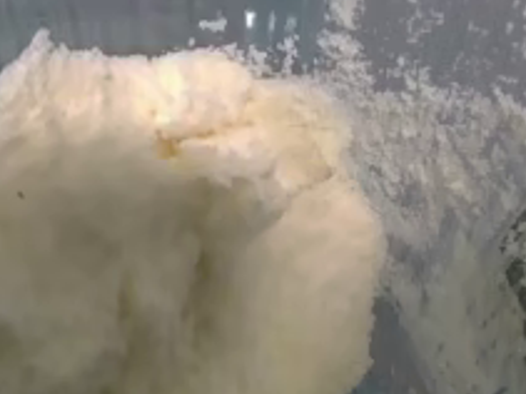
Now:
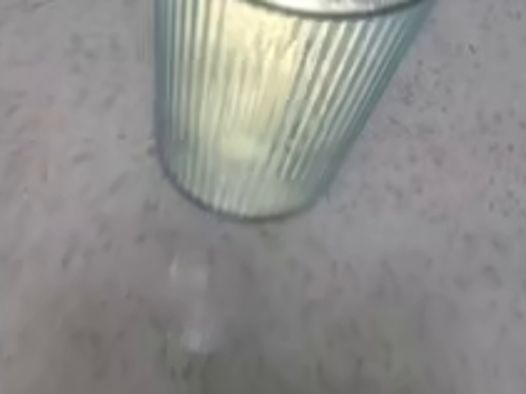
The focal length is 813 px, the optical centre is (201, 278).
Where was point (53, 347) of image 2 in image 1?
out of view
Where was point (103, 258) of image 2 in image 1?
out of view
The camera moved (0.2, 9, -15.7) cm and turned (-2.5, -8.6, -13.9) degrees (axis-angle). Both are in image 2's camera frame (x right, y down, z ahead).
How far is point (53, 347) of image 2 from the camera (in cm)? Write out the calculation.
In image 1: out of view, so can't triangulate
Depth ~ 26.1 cm
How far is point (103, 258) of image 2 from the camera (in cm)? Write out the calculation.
In image 1: out of view, so can't triangulate
Depth ~ 27.8 cm
